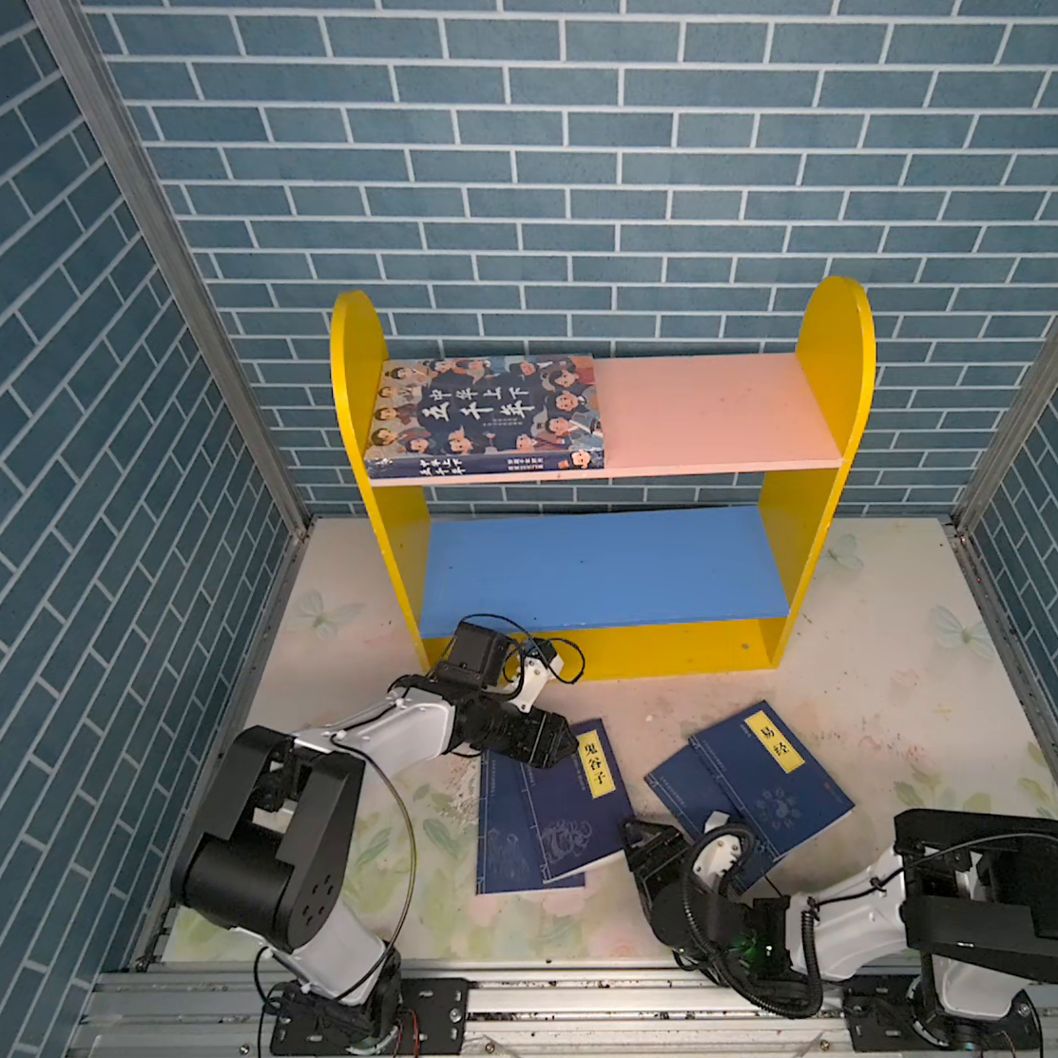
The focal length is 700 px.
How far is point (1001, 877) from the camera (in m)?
0.482
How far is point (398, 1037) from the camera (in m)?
0.733
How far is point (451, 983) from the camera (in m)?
0.770
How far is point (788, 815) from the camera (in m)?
0.876
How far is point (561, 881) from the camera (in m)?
0.840
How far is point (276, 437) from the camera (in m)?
1.141
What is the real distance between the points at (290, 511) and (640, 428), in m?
0.770
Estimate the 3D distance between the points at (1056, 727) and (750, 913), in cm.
66.0
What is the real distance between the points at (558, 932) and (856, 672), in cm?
55.7
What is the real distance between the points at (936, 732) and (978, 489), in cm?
46.7
